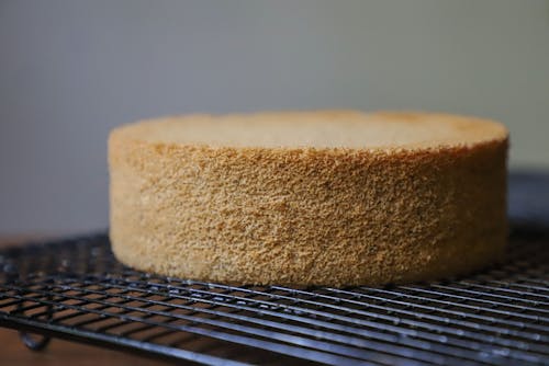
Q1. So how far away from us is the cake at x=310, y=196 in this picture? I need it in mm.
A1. 599

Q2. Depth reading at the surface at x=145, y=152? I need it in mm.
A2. 632

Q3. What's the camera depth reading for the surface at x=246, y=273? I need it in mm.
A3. 612

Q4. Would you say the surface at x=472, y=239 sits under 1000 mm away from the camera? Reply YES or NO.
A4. YES

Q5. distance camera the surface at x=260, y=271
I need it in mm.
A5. 610

